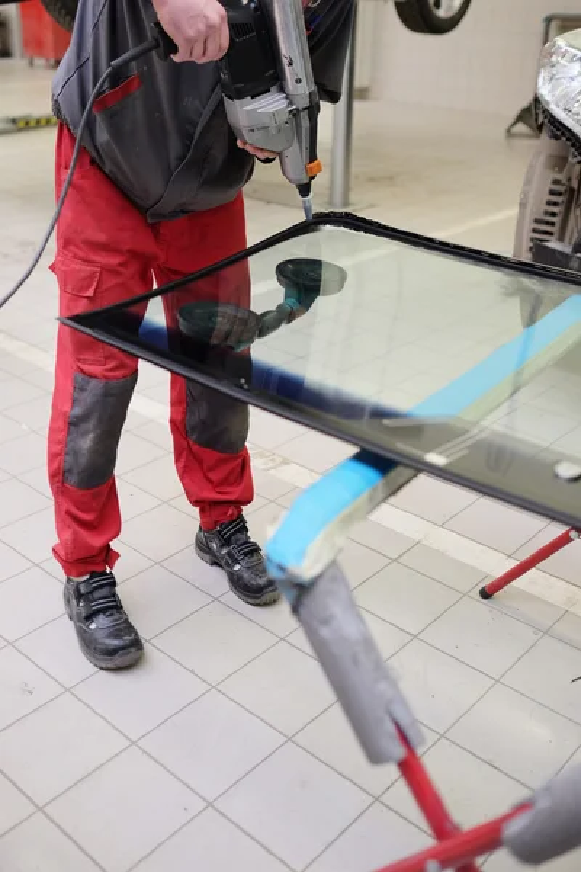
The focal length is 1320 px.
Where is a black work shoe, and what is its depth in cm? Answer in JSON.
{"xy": [102, 622], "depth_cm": 320.8}
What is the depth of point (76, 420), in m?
3.095
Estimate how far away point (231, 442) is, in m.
3.432
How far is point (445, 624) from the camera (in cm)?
335.3
